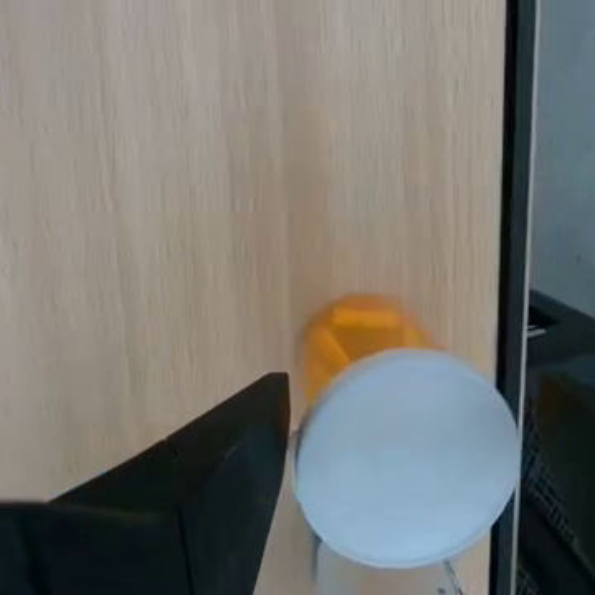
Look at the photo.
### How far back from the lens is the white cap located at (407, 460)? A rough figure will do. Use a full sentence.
The camera's distance to the white cap located at (407, 460) comes out to 10cm.

